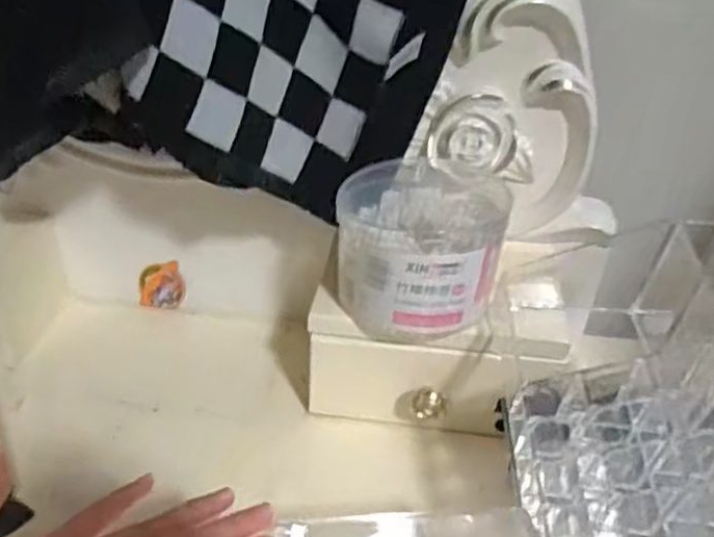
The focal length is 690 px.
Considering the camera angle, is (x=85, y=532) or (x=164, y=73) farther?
(x=164, y=73)

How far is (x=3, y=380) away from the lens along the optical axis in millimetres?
565

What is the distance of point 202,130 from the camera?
1.586ft

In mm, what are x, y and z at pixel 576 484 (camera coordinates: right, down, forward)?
(116, 120, 402)

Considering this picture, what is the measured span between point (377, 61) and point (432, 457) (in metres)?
0.283

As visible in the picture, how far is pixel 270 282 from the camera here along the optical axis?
660mm

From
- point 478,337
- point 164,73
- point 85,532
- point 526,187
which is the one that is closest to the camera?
point 85,532

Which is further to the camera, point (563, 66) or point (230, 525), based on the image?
point (563, 66)

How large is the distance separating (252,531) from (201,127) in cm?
28.1

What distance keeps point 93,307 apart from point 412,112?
0.366 metres

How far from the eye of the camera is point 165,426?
538 mm

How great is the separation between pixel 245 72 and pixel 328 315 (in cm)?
18.1

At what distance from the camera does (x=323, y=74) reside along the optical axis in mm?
518

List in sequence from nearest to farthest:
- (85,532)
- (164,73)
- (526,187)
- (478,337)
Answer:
(85,532), (164,73), (478,337), (526,187)

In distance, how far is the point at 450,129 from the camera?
55.7cm

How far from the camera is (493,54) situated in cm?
56.0

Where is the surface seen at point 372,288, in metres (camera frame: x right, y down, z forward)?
(0.008, 0.015, 0.490)

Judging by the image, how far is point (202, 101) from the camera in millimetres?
474

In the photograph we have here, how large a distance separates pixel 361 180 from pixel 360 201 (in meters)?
0.015

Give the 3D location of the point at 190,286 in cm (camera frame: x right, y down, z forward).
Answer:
(-16.5, 1.8, 67.2)

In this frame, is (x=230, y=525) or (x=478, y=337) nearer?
(x=230, y=525)

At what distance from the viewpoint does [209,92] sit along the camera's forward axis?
473 millimetres

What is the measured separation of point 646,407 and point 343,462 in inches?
8.30
